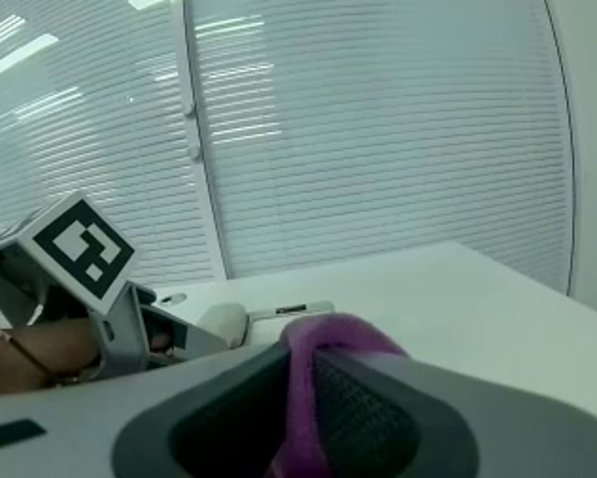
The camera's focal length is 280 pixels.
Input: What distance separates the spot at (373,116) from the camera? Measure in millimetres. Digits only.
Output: 649
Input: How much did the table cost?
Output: Can't tell from the photo
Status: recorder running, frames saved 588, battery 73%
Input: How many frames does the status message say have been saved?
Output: The status message says 588 frames have been saved.
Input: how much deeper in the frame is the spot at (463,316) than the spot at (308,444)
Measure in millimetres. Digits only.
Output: 310
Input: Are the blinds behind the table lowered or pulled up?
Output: Lowered
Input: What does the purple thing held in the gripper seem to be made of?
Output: It seems to be made of soft, fuzzy fabric.
